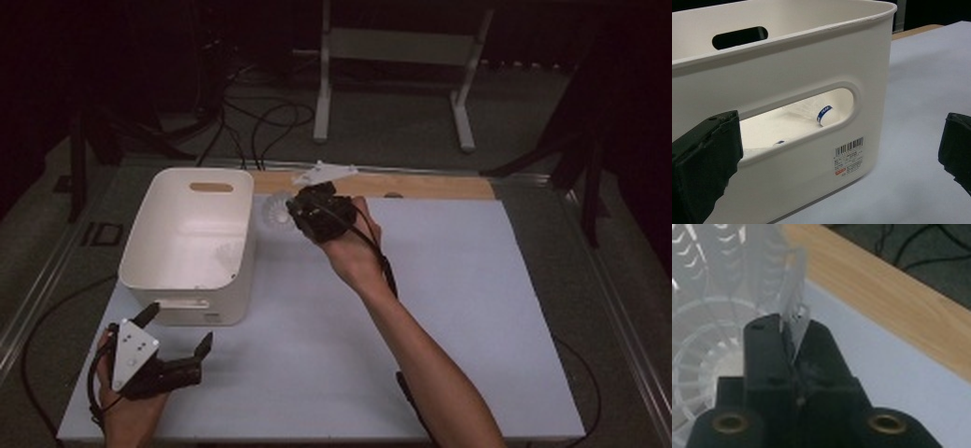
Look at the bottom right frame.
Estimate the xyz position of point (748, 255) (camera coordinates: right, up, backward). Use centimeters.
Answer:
(-2.7, 2.9, -16.0)

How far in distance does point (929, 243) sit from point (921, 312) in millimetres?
1150

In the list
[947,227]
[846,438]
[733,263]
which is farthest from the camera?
[947,227]

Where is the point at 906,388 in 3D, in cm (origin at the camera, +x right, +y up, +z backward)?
(6.3, -3.9, -35.6)

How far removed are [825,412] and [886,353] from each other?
29.7 cm

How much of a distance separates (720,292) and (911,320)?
295mm

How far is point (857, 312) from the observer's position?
0.396 meters

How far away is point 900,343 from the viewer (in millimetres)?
383

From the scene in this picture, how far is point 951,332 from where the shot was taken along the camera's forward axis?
43.1 centimetres

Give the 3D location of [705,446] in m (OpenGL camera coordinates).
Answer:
(-0.017, -0.017, -0.065)

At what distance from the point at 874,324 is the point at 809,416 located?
0.314 meters

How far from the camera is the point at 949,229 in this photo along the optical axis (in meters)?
1.589

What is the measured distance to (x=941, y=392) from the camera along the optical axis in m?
0.360

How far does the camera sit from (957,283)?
1427mm

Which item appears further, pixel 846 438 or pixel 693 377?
pixel 693 377

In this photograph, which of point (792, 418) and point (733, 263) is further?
point (733, 263)

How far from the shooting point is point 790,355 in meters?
0.097

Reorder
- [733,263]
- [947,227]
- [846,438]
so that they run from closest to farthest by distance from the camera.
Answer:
1. [846,438]
2. [733,263]
3. [947,227]

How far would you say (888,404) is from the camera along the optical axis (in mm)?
343

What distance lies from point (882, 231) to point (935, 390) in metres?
1.239

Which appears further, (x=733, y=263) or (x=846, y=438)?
(x=733, y=263)

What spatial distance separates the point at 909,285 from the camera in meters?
0.460
